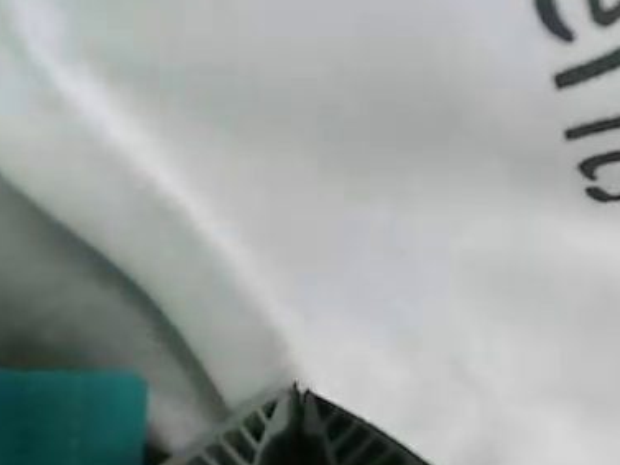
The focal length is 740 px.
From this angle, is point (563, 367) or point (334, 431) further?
point (563, 367)

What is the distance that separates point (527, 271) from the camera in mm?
131

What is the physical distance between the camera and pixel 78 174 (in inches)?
4.49

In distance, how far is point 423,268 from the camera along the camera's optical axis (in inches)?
5.18

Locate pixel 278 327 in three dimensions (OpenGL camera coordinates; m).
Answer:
(-0.005, -0.017, -0.128)

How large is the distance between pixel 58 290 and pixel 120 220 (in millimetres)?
18

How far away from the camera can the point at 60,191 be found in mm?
114

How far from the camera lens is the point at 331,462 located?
0.106 meters

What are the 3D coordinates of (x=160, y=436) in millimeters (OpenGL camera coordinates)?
(-27, -36, -132)

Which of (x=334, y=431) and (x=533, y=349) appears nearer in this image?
(x=334, y=431)

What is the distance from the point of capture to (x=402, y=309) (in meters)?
0.133

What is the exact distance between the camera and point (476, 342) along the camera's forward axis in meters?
0.135

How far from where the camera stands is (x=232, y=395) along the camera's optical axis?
131 millimetres

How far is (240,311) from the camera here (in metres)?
0.126

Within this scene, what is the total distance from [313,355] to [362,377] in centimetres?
1.0

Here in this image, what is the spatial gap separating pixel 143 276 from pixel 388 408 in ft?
0.166

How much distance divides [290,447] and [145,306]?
0.109 ft

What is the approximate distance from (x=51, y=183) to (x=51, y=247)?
1.2 centimetres

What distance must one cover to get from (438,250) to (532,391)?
0.034 m

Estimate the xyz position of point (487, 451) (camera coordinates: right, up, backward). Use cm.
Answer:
(3.4, -4.2, -13.8)
